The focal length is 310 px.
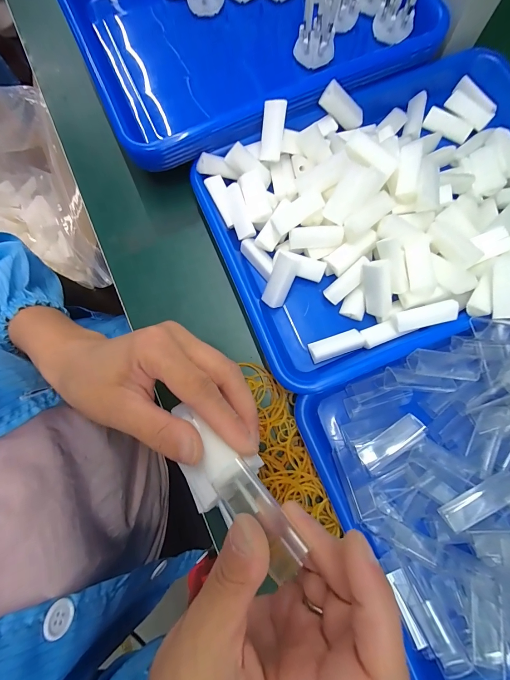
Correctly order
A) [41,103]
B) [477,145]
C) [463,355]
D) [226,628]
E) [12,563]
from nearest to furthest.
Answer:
[226,628] < [12,563] < [463,355] < [477,145] < [41,103]

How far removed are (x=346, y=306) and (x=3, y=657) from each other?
0.318 meters

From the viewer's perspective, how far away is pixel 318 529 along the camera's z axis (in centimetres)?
14.0

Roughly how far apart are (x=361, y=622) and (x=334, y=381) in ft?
0.530

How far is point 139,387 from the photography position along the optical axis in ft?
0.606

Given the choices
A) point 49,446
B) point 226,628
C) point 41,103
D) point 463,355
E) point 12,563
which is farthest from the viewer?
point 41,103

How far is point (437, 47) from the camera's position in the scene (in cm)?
30.2

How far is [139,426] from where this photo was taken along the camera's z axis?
17.1cm

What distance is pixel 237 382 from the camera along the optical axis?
19.1cm

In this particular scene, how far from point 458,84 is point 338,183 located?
19.6cm

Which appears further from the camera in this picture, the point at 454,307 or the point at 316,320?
the point at 316,320

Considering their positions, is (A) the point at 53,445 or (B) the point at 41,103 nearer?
(A) the point at 53,445

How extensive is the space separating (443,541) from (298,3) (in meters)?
0.537

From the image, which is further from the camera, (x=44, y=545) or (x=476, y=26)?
(x=476, y=26)

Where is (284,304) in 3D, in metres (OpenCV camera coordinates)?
(0.027, -0.032, 0.287)

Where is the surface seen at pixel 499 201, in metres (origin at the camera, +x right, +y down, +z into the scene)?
(0.222, -0.125, 0.283)

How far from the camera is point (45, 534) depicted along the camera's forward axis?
0.206 meters

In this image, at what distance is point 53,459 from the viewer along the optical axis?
231 millimetres

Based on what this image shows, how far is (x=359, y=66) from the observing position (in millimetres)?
285

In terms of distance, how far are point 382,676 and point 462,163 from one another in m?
0.372

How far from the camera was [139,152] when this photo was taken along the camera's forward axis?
0.279 meters

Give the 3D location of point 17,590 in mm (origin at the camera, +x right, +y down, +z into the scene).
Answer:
(-140, 148, 184)

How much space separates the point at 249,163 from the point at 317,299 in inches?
5.40
